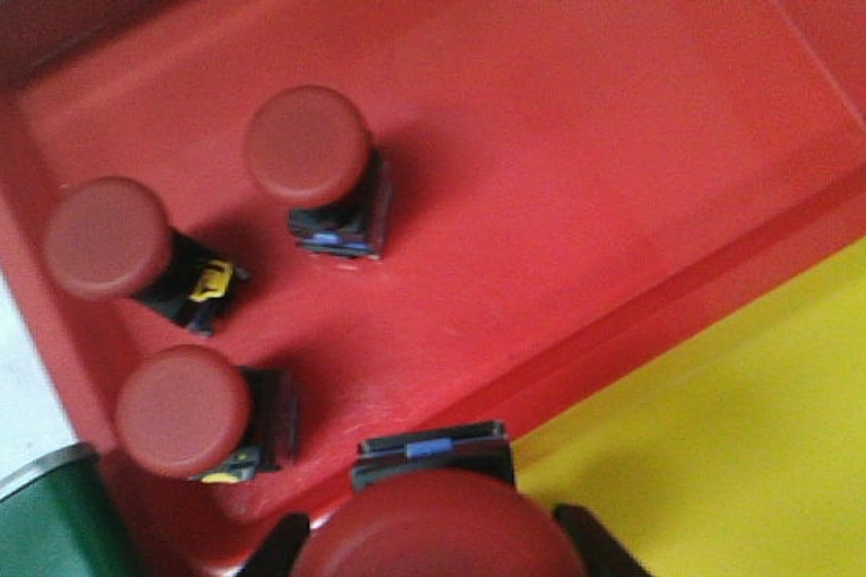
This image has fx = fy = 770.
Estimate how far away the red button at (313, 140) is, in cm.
24.0
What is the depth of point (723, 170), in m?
0.301
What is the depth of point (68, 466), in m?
0.238
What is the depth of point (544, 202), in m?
0.305
